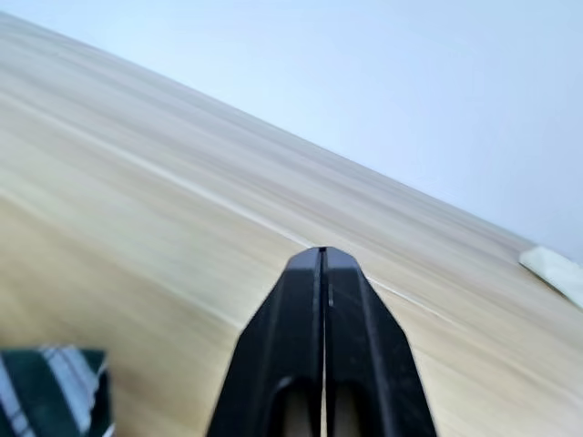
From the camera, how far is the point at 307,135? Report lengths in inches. About 23.4 in.
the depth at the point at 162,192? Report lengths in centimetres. About 28.2 cm.
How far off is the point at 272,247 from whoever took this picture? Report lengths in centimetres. About 26.9 cm.
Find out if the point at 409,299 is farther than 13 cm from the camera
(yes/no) Yes.
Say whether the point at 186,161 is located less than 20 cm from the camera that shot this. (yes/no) No.
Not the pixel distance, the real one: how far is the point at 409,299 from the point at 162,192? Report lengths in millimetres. About 271 mm.
